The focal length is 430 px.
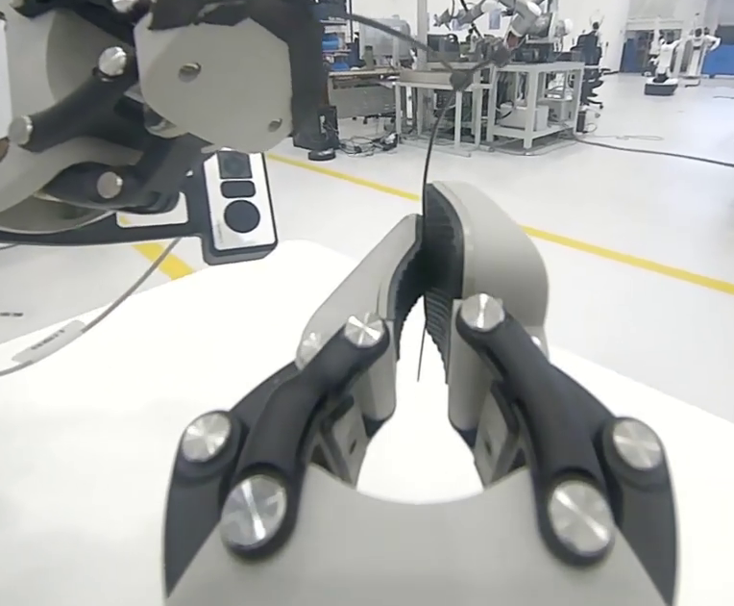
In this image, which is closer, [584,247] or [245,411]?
[245,411]

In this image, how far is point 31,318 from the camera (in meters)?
1.876

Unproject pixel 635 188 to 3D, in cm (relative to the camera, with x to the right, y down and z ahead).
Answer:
(192.0, -80.9, 272.4)

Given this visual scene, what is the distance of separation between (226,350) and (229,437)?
0.463 m

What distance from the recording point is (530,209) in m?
2.506

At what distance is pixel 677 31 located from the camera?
14.833 ft

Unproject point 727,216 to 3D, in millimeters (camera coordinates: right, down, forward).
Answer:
(2153, -499, 2241)

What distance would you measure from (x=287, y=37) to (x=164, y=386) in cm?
42.9

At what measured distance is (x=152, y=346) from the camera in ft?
1.743

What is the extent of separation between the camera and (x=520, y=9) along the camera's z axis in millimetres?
2950

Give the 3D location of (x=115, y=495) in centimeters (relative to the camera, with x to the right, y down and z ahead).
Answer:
(-18.1, 13.4, 38.5)

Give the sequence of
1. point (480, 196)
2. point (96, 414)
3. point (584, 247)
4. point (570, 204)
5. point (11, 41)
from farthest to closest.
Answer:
point (570, 204) → point (584, 247) → point (96, 414) → point (11, 41) → point (480, 196)

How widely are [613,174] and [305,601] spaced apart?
143.26 inches

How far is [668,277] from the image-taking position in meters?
1.785

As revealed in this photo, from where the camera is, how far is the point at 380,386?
0.290ft

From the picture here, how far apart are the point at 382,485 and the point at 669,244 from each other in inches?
91.11

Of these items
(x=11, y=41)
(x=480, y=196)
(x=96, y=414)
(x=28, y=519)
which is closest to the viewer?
(x=480, y=196)

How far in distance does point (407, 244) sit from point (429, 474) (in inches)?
12.00

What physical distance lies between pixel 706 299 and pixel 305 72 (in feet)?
6.746

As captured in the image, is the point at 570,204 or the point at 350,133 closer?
the point at 570,204

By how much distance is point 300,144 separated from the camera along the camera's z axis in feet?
12.255

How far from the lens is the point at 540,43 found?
3.209 m
